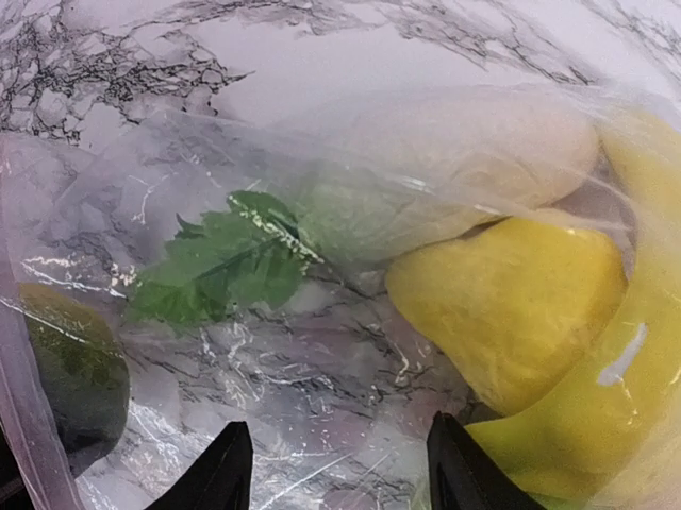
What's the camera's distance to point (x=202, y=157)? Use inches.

6.4 inches, roughly.

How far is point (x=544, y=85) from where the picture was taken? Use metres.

Its depth is about 0.158 metres.

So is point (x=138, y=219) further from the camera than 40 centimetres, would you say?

nope

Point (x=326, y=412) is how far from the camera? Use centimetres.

It's 14.5 centimetres away.

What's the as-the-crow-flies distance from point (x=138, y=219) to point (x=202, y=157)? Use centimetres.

Around 4.3 centimetres, point to point.

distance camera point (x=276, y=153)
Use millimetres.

Around 160 millimetres.

